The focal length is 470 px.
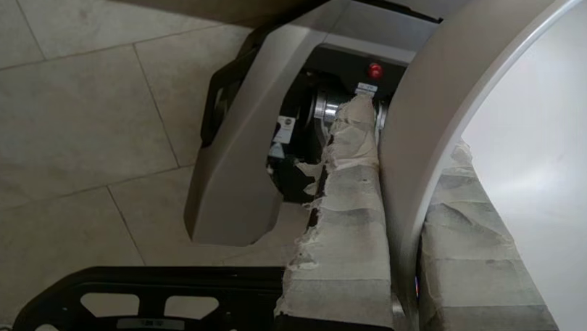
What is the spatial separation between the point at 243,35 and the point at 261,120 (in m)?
0.259

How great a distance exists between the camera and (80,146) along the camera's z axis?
116.9 centimetres

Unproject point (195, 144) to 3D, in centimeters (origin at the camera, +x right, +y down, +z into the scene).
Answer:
(-23.8, -5.4, 120.4)

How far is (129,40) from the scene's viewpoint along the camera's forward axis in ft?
3.454

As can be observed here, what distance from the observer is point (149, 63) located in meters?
1.085

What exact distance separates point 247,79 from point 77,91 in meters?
0.439

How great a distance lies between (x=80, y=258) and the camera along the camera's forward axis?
52.16 inches

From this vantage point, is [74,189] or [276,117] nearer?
[276,117]

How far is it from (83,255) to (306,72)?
813mm

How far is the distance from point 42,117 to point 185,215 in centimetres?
39.8

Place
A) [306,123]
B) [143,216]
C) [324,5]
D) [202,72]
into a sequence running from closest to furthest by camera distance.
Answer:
[324,5] < [306,123] < [202,72] < [143,216]

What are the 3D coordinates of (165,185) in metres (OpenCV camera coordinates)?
(-0.320, 0.049, 1.252)

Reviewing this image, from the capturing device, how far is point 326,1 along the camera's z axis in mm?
842

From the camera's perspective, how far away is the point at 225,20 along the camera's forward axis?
105.5 centimetres

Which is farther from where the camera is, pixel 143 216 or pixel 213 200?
pixel 143 216

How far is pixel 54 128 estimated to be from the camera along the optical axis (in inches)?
44.80

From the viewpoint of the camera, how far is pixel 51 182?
1.208 meters

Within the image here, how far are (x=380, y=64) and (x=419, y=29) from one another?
0.101 metres

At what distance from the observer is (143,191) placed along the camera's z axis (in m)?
1.253

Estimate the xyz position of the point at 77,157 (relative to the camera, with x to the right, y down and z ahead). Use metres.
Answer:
(-0.505, -0.020, 1.183)

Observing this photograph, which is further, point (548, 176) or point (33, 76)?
point (33, 76)

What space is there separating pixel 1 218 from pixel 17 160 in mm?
173

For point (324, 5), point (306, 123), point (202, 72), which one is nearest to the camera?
point (324, 5)
